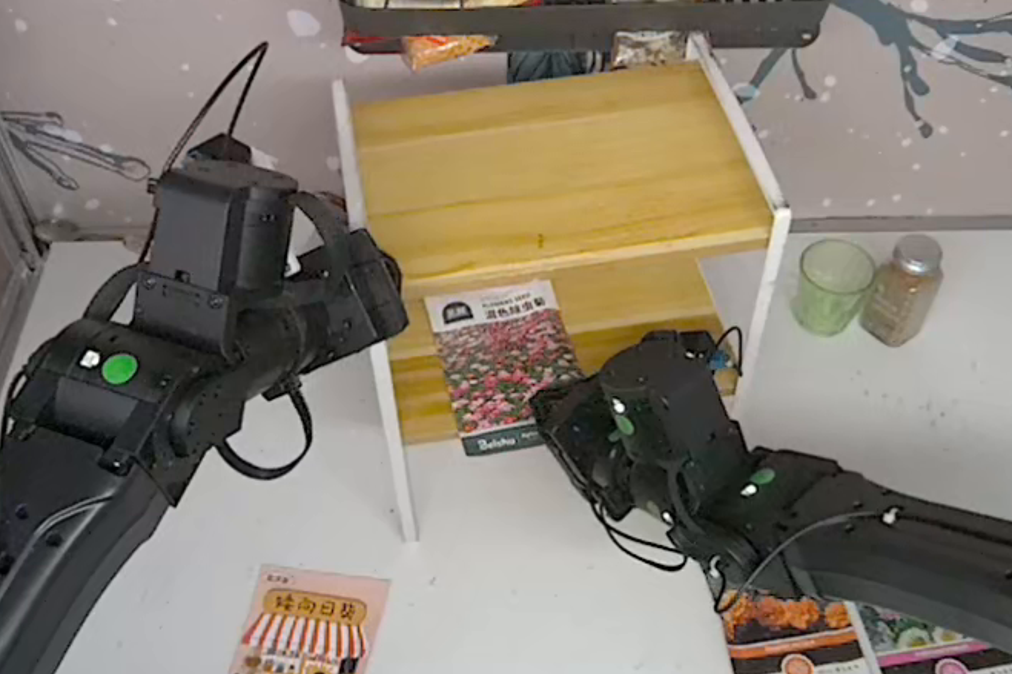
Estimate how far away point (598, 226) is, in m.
0.770
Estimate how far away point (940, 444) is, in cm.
106.2
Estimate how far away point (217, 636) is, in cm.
93.3
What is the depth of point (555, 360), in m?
0.912
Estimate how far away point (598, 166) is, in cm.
82.0
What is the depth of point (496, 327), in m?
0.939
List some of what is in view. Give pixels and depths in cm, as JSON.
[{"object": "pink flower field seed bag", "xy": [495, 347], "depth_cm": 92.3}, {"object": "orange marigold seed bag", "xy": [794, 657], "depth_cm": 92.1}, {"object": "brown spice jar", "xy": [902, 295], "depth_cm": 107.3}, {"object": "white wooden two-tier shelf", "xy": [648, 200], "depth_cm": 79.2}, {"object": "green glass cup", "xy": [834, 275], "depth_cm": 113.9}]
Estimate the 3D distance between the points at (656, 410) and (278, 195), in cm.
27.0
